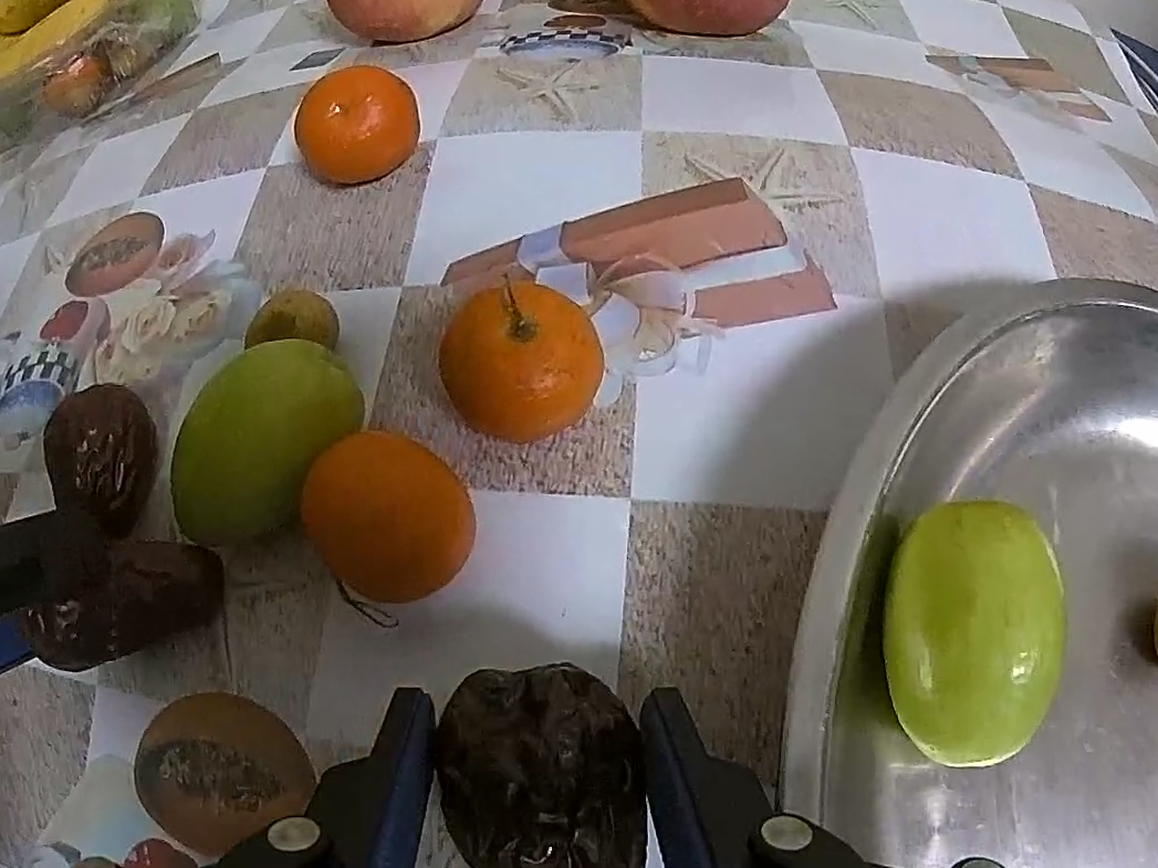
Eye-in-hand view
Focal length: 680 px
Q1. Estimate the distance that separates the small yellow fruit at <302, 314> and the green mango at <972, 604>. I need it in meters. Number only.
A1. 0.163

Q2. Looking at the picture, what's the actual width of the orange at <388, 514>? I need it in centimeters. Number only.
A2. 3.1

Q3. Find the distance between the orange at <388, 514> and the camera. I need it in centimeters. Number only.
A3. 12.6

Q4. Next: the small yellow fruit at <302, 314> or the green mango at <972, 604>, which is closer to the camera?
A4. green mango

